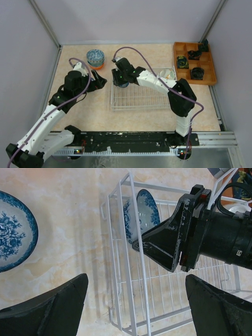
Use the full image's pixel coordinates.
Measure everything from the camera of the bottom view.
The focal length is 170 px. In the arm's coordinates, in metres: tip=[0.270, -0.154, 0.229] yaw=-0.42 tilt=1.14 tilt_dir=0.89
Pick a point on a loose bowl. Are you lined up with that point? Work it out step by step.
Loose bowl: at (7, 235)
Spot straight below the gripper: (85, 285)
Offset right in the picture ~ -0.133 m
Offset up in the picture ~ 0.077 m
Picture right, in the arm's axes = (cos(yaw), sin(yaw)) = (cos(-0.42), sin(-0.42)) = (0.913, -0.408)
Picture up, in the arm's axes = (-sin(yaw), cos(yaw)) = (0.408, 0.913)
Move = offset right * picture right + offset up * picture up = -0.133 * (0.913, -0.408) + 0.077 * (0.408, 0.913) = (-0.090, 0.125) m
Target = tip + move = (0.270, -0.154) + (-0.090, 0.125) = (0.180, -0.029) m
Distance to move = sqrt((-0.090)**2 + 0.125**2) = 0.154 m
Lined up (within 0.02 m)? 0.154 >= 0.02, so no
